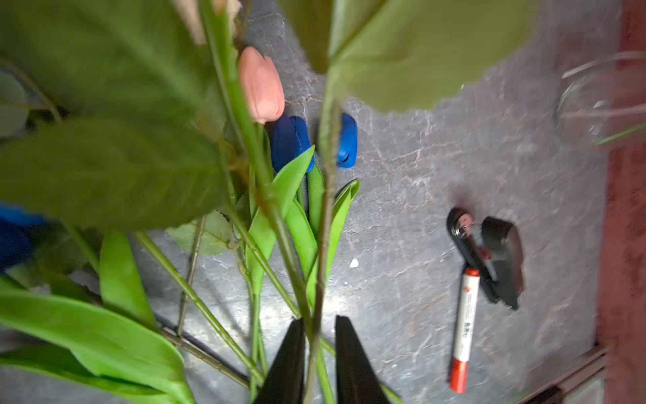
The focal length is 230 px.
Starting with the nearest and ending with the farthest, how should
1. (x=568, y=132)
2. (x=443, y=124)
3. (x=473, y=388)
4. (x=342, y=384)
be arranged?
1. (x=342, y=384)
2. (x=443, y=124)
3. (x=473, y=388)
4. (x=568, y=132)

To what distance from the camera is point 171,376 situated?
13.0cm

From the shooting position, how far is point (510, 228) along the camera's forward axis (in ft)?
0.754

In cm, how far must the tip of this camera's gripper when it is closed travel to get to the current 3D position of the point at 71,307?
11.3

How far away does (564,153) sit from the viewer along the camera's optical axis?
38.9cm

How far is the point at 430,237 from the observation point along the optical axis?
0.887 feet

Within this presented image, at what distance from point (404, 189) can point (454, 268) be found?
12.8 centimetres

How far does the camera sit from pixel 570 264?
16.58 inches

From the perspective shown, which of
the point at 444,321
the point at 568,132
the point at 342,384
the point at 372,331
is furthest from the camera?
the point at 568,132

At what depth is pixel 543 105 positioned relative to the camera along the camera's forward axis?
35.4 centimetres

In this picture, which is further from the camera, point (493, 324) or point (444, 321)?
point (493, 324)

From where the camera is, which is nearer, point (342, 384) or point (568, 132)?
point (342, 384)

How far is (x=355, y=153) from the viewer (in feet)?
0.620

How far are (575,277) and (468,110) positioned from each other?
1.356 feet

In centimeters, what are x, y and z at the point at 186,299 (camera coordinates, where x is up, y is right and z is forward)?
(-6.9, -10.0, 16.8)

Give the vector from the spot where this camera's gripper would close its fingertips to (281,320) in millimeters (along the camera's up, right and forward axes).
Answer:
(-48, -34, 105)

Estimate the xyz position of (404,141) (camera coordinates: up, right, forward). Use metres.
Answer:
(0.060, 0.092, 0.247)

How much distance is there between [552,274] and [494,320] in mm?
170

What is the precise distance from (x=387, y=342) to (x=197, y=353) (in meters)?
0.189

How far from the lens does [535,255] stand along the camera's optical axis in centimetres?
37.0

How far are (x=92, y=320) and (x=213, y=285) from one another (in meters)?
0.074

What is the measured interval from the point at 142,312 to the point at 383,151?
223mm

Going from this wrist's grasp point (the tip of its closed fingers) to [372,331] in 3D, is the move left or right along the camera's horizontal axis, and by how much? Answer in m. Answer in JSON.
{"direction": "right", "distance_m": 0.055}

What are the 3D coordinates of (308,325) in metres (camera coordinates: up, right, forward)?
(-0.079, -0.008, 0.152)

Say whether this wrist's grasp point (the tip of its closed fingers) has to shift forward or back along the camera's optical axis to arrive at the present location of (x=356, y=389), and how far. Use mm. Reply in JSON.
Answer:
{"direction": "back", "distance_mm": 35}

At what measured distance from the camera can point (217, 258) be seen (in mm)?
177

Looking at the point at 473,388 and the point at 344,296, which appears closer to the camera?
the point at 344,296
